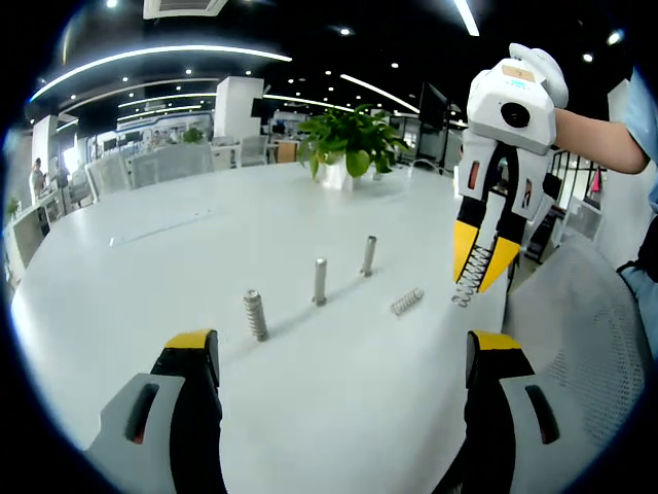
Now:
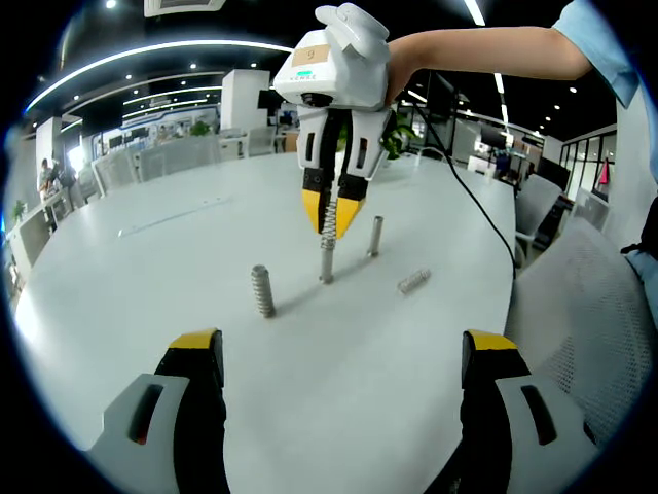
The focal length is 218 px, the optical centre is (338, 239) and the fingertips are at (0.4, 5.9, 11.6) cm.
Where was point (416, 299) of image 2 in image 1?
[409, 319]
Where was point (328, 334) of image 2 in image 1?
[322, 357]
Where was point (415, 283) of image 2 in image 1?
[409, 304]
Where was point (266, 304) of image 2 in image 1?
[259, 327]
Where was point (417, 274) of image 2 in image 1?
[411, 294]
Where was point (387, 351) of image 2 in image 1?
[380, 372]
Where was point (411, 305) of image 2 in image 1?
[404, 325]
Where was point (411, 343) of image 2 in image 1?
[404, 363]
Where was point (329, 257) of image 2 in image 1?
[322, 278]
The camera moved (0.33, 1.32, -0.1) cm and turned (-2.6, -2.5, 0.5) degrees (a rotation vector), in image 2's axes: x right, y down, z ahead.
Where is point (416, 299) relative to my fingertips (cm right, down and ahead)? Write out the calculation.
Same point in image 1: (409, 319)
Lens distortion: small
Without the rotation = (409, 319) rotated by (2.6, 2.5, -0.5) degrees = (419, 308)
Shift in y = 308 - 299 = 9 px, too small to triangulate
Depth by eye ~ 23.4 cm
Right of the camera ~ 9.1 cm
Down from the camera ~ 6.9 cm
From the fingertips = (right, down, depth) - fingertips = (9.1, 6.9, 23.4) - (0.4, 5.9, 11.6) = (8.7, 1.0, 11.8) cm
Is that point where the fingertips would close? no
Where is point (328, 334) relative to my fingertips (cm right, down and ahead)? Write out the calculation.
Same point in image 1: (322, 357)
Lens distortion: too large to triangulate
Depth by eye ~ 18.8 cm
Right of the camera ~ -0.9 cm
Down from the camera ~ 8.8 cm
From the fingertips = (right, down, depth) - fingertips = (-0.9, 8.8, 18.8) - (0.4, 5.9, 11.6) = (-1.3, 2.9, 7.2) cm
Is that point where the fingertips would close? no
